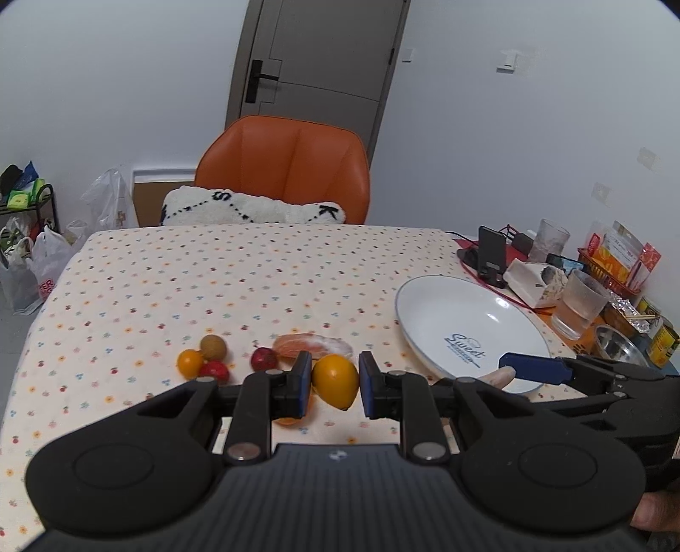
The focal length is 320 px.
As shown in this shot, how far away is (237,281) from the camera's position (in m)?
0.379

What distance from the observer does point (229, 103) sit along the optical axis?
52.75 inches

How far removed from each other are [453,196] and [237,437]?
1.368 meters

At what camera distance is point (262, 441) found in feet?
0.212

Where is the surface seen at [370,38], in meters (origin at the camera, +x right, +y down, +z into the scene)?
(0.182, -1.374, 1.366)

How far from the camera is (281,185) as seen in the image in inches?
33.19

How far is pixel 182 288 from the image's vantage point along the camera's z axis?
1.124 feet

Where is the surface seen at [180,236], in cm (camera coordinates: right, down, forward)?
(-24.3, -7.4, 44.4)

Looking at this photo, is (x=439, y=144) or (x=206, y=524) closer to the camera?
(x=206, y=524)

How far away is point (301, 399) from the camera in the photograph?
101 mm

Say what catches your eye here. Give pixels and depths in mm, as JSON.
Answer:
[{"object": "small yellow-orange citrus", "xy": [335, 380], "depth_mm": 128}, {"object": "bench", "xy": [169, 271], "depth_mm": 364}]

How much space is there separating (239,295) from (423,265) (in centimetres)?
31.2

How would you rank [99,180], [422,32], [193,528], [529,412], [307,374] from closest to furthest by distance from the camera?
[193,528] < [529,412] < [307,374] < [99,180] < [422,32]

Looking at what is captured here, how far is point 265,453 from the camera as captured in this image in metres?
0.060

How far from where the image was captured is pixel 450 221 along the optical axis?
50.94 inches

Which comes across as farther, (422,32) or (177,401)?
(422,32)

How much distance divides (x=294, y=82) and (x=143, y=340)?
5.210 feet

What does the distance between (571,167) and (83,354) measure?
119.4 cm
